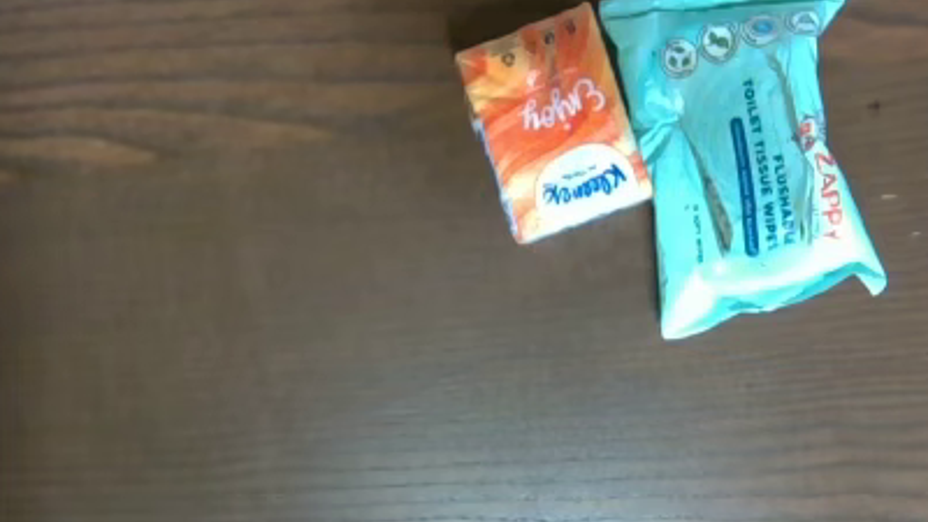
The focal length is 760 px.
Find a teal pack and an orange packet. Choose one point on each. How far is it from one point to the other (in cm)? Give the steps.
Teal pack: at (762, 233), depth ≈ 25.8 cm
Orange packet: at (551, 117), depth ≈ 27.0 cm
Gap across the image ≈ 8.3 cm
Depth gap = 27.0 - 25.8 = 1.2 cm
Distance = √(gap across the image² + depth gap²) = √(8.3² + 1.2²) = 8.4 cm
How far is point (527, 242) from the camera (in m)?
0.303
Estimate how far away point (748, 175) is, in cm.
25.8
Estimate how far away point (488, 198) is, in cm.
30.4
